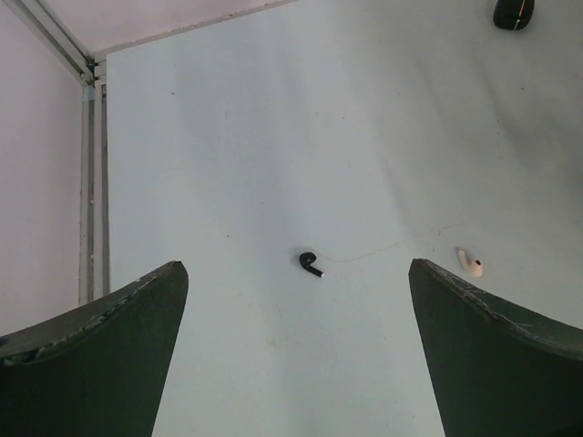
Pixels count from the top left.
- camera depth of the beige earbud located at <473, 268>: 15.4 inches.
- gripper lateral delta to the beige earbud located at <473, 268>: Right 6.9 inches.
